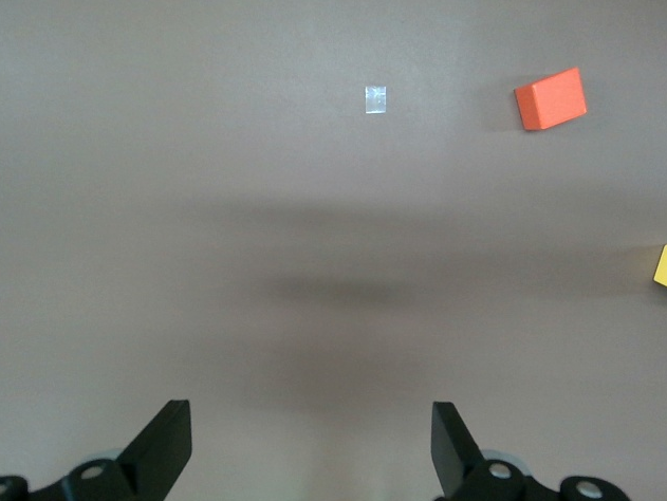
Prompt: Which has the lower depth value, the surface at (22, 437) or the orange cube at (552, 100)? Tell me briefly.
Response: The orange cube at (552, 100) is nearer the lens.

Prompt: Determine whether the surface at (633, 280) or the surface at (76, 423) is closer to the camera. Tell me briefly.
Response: The surface at (633, 280) is closer to the camera.

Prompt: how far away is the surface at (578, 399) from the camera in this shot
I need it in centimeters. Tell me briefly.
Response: Approximately 57.7 centimetres.

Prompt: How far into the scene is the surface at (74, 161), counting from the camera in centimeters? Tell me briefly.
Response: It's about 51.9 centimetres away.

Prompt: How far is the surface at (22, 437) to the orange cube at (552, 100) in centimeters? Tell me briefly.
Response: My estimate is 87.6 centimetres.

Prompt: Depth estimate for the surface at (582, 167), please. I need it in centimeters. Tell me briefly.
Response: It's 49.3 centimetres away.

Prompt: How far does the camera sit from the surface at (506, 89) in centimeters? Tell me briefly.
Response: Somewhere near 47.5 centimetres.

